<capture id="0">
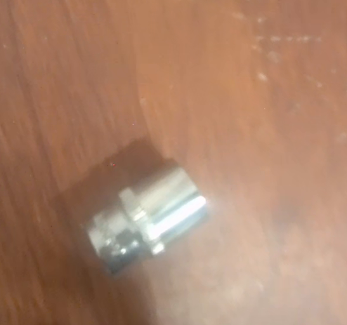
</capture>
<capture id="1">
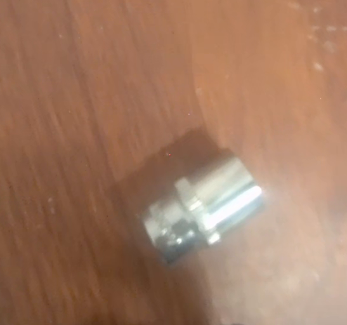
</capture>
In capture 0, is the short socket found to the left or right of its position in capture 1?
left
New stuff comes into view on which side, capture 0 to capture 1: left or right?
left
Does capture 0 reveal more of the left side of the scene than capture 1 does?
no
